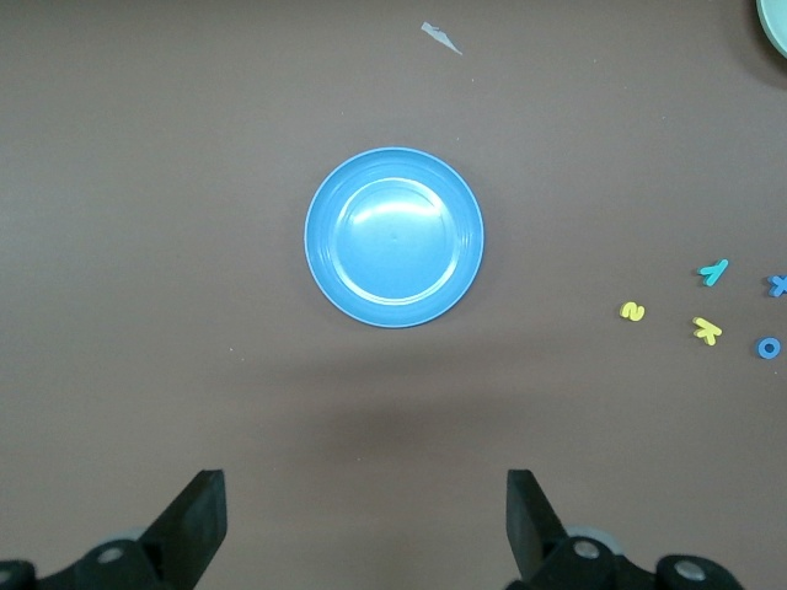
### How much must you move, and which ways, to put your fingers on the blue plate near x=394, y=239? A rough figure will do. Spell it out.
Zero inches right, then four inches up, then fifteen inches forward

